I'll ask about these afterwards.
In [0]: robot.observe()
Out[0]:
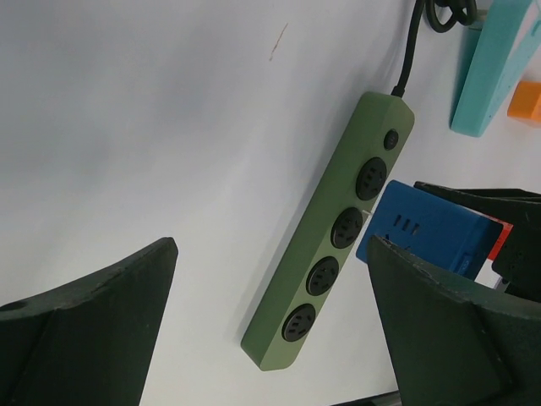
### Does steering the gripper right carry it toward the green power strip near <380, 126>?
Yes.

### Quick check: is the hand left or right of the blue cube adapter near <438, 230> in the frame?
Left.

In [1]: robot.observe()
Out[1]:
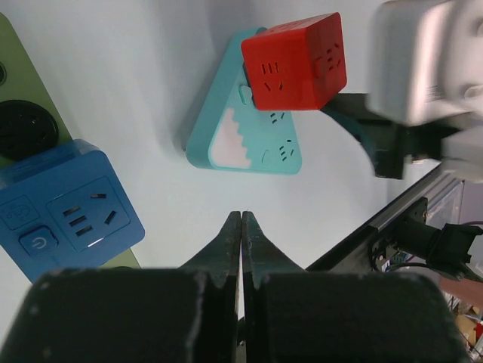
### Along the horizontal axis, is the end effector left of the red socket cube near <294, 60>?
Yes.

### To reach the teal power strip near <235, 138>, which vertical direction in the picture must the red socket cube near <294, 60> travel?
Down.

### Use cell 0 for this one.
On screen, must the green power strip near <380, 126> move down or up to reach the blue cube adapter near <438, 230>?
Down.

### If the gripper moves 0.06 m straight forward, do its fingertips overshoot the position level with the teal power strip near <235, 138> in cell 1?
No.

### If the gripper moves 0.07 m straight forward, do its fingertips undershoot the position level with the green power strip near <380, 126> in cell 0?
Yes.

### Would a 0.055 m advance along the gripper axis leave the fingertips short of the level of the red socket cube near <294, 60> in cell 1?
Yes.

